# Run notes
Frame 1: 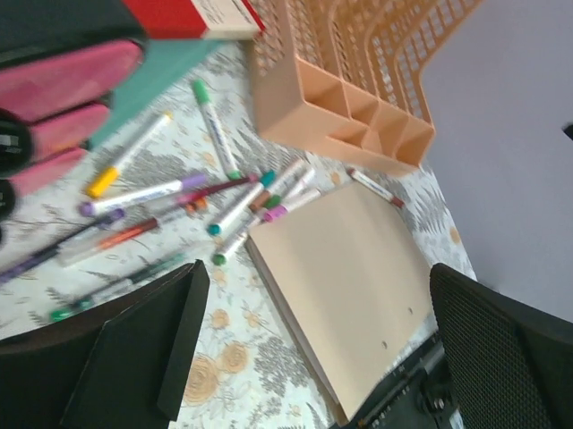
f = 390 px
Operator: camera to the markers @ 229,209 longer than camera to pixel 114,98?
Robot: Yes.
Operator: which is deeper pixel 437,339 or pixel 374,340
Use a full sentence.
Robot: From the camera's viewpoint, the farther of pixel 437,339 and pixel 374,340 is pixel 437,339.
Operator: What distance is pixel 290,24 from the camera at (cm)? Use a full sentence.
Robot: In camera coordinates, pixel 290,24 has a depth of 47 centimeters.
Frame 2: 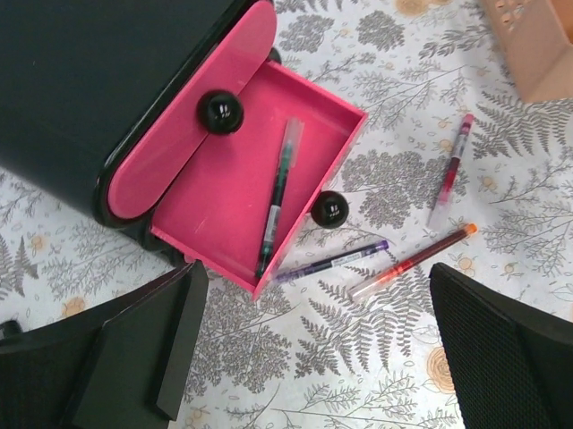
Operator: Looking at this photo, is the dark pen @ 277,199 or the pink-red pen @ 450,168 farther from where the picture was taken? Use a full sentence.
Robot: Measured from the camera, the farther of the dark pen @ 277,199 and the pink-red pen @ 450,168 is the pink-red pen.
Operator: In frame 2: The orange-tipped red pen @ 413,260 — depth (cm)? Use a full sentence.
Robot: The depth of the orange-tipped red pen @ 413,260 is 36 centimeters.
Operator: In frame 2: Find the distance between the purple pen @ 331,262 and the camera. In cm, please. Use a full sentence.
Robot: Seen from the camera, the purple pen @ 331,262 lies at a depth of 36 centimeters.
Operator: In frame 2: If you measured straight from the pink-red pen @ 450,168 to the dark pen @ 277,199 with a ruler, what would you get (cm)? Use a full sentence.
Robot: The distance separating the pink-red pen @ 450,168 and the dark pen @ 277,199 is roughly 19 centimeters.
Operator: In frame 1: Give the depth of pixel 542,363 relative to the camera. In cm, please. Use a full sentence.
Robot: From the lens, pixel 542,363 is about 7 centimeters away.
